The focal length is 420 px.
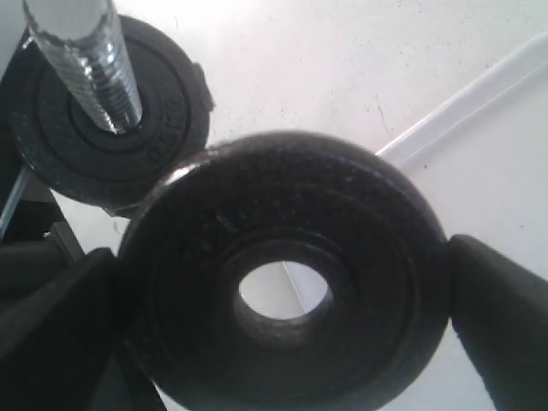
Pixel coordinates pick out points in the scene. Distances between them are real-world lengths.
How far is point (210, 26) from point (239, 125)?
0.417 ft

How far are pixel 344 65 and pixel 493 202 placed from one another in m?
0.16

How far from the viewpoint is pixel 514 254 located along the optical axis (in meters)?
0.26

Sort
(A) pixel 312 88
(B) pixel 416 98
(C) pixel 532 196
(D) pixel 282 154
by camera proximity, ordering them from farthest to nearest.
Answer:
1. (A) pixel 312 88
2. (B) pixel 416 98
3. (C) pixel 532 196
4. (D) pixel 282 154

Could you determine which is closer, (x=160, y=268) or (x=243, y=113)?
(x=160, y=268)

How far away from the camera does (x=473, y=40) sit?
0.979 ft

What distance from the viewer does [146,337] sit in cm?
10.7

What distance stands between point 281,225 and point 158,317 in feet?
0.13

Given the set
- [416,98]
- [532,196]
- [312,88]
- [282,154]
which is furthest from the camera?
[312,88]

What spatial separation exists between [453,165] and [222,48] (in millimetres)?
264

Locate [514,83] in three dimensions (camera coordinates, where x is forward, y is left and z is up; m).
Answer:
(0.278, -0.158, 0.068)

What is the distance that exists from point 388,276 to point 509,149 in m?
0.21

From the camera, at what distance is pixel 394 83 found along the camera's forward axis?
32.6 centimetres

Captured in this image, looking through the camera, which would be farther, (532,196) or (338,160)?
(532,196)

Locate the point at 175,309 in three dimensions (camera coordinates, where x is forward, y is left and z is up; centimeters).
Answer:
(10.6, 2.4, -3.1)

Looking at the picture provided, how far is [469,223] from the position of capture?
0.28m

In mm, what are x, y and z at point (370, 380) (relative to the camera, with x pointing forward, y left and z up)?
(109, -25, -50)

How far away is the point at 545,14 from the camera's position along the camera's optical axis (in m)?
0.28

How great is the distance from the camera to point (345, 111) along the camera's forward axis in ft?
1.14

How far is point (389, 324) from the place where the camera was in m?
0.11

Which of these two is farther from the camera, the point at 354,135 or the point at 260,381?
the point at 354,135

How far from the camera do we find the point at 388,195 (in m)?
0.10

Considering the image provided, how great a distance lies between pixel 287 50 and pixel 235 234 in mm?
320
